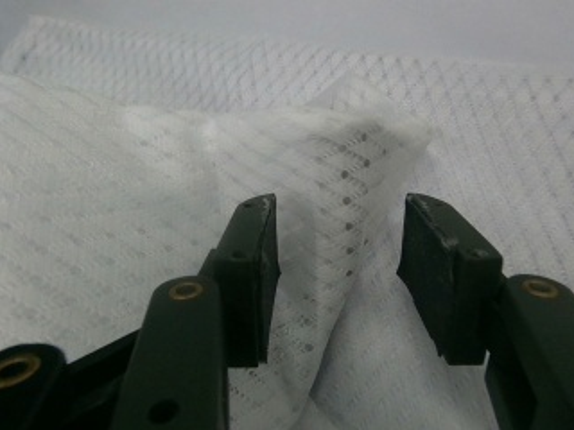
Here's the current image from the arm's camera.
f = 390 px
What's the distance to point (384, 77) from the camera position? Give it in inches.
Close to 5.8 in.

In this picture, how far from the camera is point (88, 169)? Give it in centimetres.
That's 15.8 cm.

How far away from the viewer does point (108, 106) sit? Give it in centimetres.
Close to 17.1 cm.

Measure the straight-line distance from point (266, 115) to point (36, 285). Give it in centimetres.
I'd say 10.2 cm.

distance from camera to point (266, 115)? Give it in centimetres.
I'd say 14.8 cm.

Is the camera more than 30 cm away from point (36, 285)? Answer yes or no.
No.

